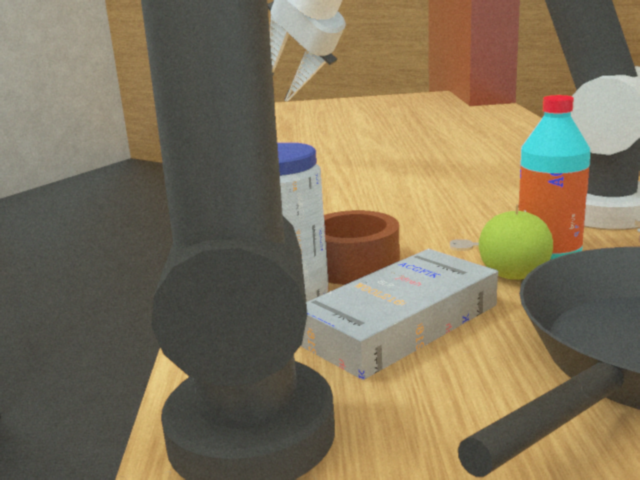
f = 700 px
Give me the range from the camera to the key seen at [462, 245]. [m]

0.81

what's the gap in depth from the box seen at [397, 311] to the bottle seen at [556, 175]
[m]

0.12

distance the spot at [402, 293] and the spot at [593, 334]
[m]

0.17

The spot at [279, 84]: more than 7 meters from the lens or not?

No.

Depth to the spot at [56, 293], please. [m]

2.63

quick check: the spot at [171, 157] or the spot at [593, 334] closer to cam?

spot at [171, 157]

